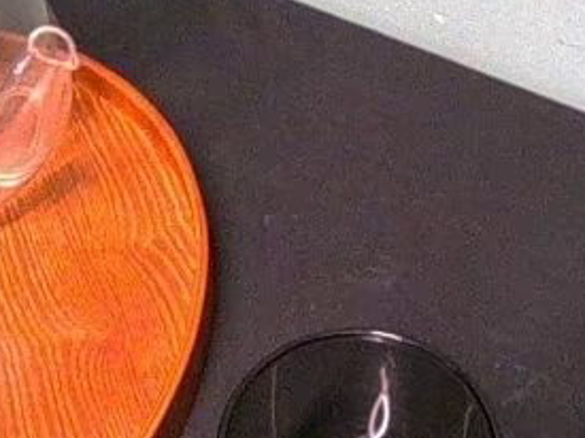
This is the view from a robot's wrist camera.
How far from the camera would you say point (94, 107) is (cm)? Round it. Approx. 37 centimeters.
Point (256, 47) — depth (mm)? Approx. 415 millimeters.
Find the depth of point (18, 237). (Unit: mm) Approx. 320 millimeters.
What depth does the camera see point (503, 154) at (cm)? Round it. Approx. 35 centimeters.
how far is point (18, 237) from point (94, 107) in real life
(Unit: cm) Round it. Approx. 8 centimeters.
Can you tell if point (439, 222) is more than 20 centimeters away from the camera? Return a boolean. True
